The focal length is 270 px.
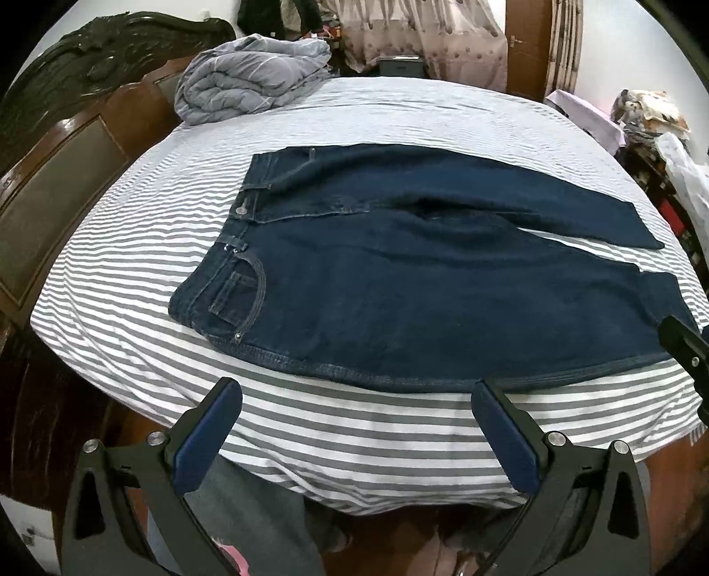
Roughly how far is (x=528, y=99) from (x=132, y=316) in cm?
417.7

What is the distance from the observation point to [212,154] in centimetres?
57.4

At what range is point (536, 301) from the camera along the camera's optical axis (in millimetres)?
272

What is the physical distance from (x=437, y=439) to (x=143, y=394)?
1.111 feet

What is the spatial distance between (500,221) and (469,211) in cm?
4.6

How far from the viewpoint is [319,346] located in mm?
259

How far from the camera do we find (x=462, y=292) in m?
0.284

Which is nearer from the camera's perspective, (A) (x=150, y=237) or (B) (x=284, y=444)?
(B) (x=284, y=444)

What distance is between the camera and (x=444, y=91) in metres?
0.847

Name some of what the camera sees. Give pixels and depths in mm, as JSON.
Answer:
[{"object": "bed", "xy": [310, 420], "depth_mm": 237}, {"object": "bundled quilt", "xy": [252, 75], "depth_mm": 666}]

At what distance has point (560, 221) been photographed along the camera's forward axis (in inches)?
13.04

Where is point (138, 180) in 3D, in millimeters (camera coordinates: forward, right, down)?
(586, -665, -374)

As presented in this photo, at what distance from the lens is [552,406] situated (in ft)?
0.709

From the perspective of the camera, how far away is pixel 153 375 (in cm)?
26.3

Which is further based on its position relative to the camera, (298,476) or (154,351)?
(154,351)

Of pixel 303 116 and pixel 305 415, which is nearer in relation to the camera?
pixel 305 415

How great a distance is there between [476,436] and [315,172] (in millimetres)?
414

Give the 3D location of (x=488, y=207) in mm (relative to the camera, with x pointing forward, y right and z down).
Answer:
(334, 191, -131)
